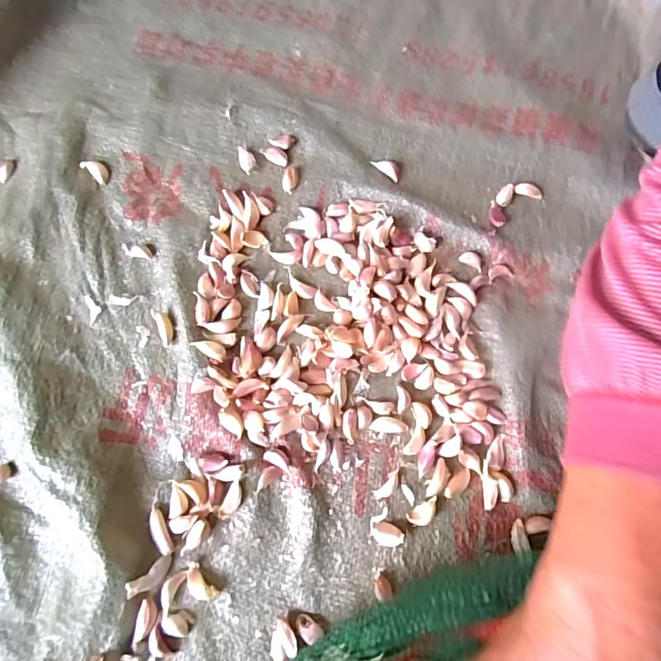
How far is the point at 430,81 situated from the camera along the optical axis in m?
0.433

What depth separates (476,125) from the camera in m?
0.420

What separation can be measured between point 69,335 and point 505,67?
449 millimetres

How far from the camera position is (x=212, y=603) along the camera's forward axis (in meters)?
0.328

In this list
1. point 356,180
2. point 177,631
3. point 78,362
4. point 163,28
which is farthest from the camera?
point 163,28

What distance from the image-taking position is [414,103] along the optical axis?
42.5 cm

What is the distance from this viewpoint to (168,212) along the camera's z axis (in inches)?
15.46

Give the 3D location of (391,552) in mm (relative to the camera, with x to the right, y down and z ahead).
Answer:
(44, 162, 337)

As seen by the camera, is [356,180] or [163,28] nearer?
[356,180]

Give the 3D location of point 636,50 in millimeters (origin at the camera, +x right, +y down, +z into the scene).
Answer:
(290, -265, 438)

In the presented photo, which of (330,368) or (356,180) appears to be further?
(356,180)

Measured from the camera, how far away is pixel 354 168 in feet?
1.314

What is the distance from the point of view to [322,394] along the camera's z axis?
1.171ft

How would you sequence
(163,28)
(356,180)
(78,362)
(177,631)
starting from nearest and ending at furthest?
(177,631) → (78,362) → (356,180) → (163,28)

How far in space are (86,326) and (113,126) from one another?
178 millimetres

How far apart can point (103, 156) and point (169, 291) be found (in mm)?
140

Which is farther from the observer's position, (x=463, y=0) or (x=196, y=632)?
(x=463, y=0)

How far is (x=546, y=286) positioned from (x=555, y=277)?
0.011m

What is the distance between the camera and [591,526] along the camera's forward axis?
20.6 centimetres

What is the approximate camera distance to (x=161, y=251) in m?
0.381

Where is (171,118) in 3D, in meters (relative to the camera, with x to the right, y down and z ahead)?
(-0.139, -0.186, 0.407)

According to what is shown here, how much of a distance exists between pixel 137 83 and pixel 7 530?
378 millimetres

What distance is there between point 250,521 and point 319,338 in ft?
0.472
